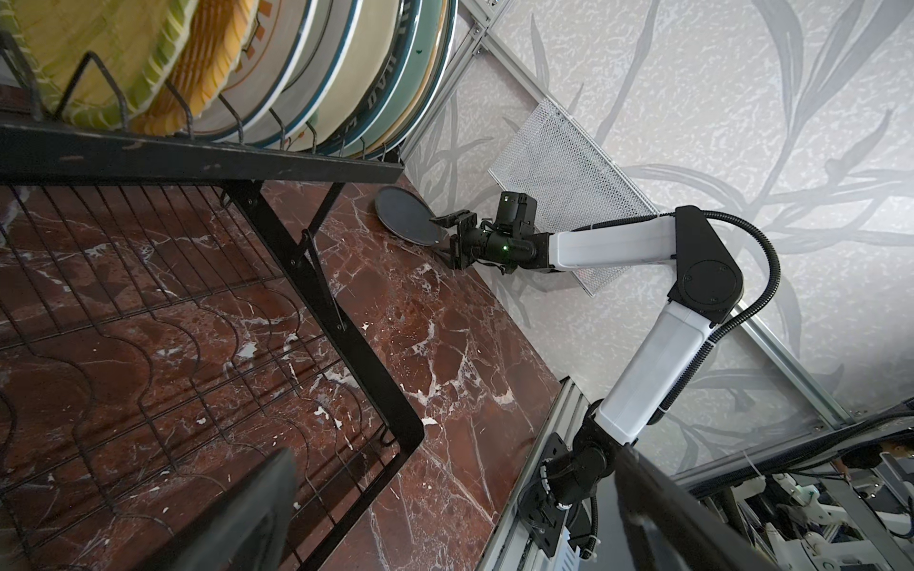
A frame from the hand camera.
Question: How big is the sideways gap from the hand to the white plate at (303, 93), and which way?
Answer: 0.083 m left

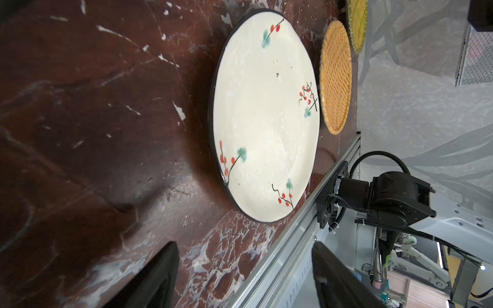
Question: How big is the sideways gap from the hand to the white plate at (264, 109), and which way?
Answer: 0.020 m right

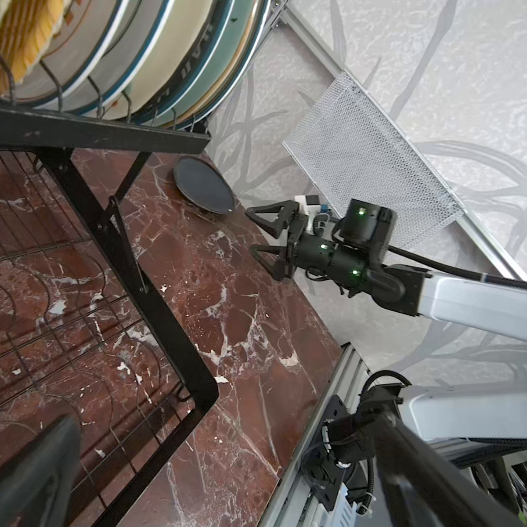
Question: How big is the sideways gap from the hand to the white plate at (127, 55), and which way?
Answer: 0.053 m left

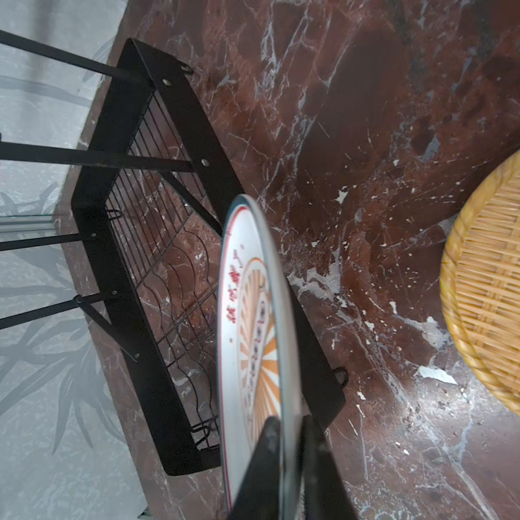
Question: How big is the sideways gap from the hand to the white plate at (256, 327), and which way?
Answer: 0.020 m left

